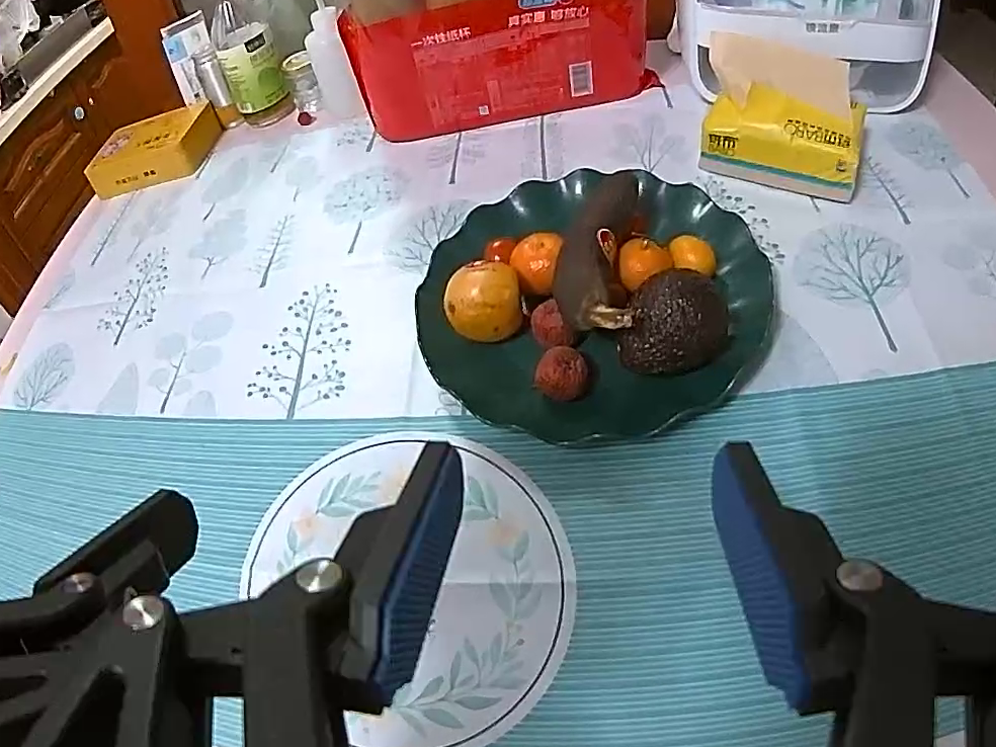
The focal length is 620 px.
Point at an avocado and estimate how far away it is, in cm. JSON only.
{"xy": [673, 321], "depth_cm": 35.1}
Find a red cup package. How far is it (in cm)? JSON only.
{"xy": [502, 54], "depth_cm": 54.0}
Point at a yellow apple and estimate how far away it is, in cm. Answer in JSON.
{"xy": [482, 298], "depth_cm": 38.1}
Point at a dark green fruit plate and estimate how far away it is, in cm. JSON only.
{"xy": [649, 403], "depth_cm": 36.6}
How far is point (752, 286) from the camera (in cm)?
40.3
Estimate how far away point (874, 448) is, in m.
0.338
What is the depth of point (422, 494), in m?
0.096
